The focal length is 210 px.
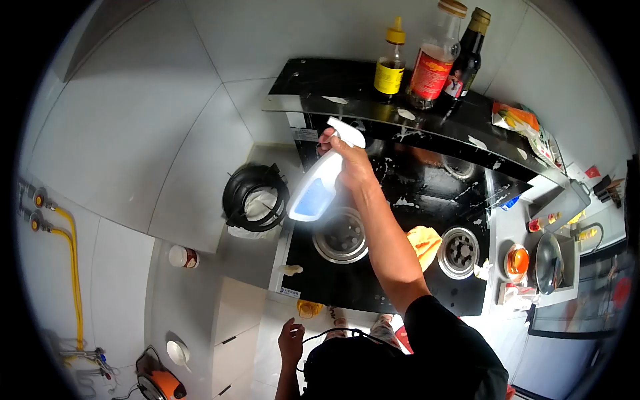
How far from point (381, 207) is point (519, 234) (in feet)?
3.111

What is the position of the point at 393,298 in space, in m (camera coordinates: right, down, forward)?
(0.137, 0.197, 0.394)

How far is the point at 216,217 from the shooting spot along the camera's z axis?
70.8 cm

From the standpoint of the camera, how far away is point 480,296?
0.638 meters

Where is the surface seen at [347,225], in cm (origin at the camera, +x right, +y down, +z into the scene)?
(6.4, 6.7, 72.8)

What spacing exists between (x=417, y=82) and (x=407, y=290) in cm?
39.9

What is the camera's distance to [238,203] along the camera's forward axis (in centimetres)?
76.4

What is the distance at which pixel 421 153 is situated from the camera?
33.97 inches

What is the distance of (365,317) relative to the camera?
1325mm

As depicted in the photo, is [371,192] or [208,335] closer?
[371,192]

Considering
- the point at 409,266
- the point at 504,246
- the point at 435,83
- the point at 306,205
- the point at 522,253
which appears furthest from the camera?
the point at 504,246

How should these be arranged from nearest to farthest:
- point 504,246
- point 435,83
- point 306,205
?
point 435,83 → point 306,205 → point 504,246

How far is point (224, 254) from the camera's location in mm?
737

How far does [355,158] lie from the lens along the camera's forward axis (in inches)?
15.48

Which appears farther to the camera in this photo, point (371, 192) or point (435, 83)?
point (371, 192)

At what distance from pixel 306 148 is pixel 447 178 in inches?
23.96

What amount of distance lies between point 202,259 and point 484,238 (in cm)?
125.9

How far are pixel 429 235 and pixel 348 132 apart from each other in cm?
55.1

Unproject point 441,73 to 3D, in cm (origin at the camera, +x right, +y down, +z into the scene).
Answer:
(18.4, -22.0, 24.5)

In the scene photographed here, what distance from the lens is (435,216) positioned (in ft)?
2.518

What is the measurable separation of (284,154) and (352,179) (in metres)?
0.535

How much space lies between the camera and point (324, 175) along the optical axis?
434mm

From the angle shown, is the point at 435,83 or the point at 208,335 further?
the point at 208,335
